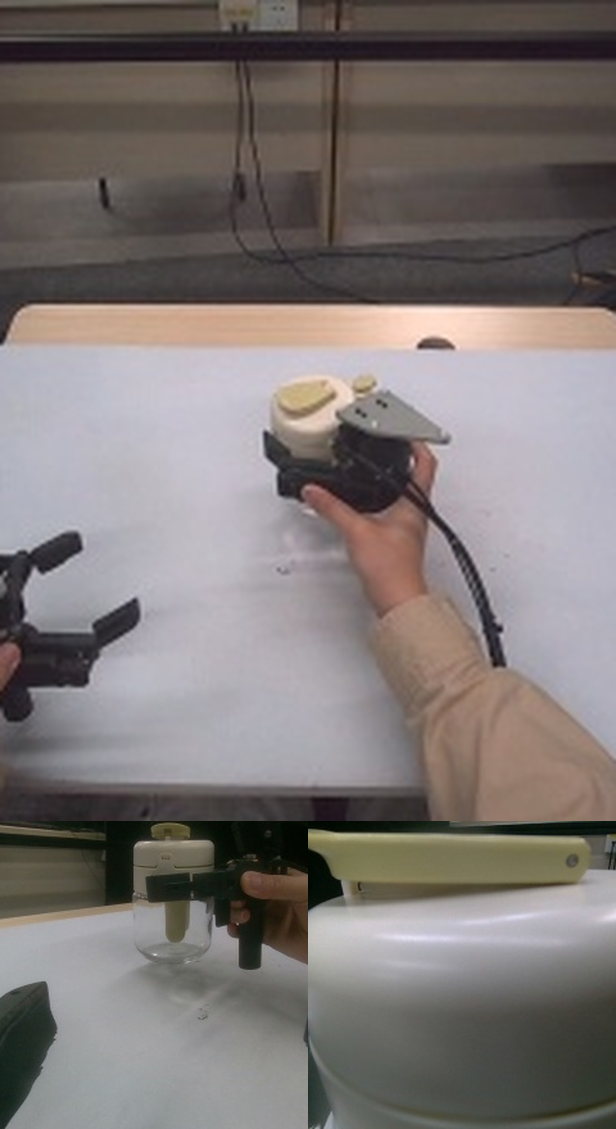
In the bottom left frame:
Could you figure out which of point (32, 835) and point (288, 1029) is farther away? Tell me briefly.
Between point (32, 835) and point (288, 1029), the object deeper in the scene is point (32, 835).
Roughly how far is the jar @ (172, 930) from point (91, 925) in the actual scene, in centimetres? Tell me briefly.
Going straight from the jar @ (172, 930) to point (91, 925) covers 22.1cm.
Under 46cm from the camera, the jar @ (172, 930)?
Yes
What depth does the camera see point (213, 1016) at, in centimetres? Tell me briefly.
The range from the camera to point (213, 1016) is 27.3cm.
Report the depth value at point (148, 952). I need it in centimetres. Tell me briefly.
In this image, the depth of point (148, 952) is roughly 28.6cm.
